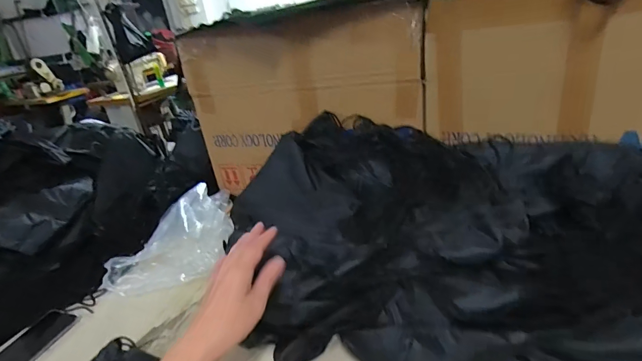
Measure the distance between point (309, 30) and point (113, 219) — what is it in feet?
2.179

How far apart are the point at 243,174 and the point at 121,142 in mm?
435

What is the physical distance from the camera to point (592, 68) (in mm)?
608

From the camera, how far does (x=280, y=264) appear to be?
15.81 inches

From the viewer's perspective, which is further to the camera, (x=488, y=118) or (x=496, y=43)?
(x=488, y=118)

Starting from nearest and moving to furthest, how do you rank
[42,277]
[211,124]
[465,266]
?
[465,266] → [42,277] → [211,124]

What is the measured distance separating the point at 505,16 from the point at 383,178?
371 mm

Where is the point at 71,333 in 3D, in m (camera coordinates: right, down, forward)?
(-0.443, 0.271, 0.647)

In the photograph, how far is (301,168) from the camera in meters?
0.843

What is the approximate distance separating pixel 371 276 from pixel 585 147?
18.68 inches

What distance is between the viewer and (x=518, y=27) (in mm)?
620

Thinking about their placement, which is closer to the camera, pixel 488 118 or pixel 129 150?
pixel 488 118

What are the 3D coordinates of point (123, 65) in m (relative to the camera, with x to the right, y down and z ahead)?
(-1.276, -0.743, 2.358)

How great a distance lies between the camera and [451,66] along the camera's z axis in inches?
28.00

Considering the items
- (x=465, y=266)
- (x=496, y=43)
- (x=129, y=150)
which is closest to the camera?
(x=465, y=266)

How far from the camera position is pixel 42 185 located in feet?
3.112

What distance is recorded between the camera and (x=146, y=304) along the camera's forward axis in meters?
0.690

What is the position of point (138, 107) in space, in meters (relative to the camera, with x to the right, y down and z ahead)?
(-1.284, -0.513, 2.563)

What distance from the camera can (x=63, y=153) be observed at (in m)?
0.989

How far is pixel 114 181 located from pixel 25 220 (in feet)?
0.814

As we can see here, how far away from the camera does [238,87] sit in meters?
0.880

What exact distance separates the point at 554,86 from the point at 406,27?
28.9 cm
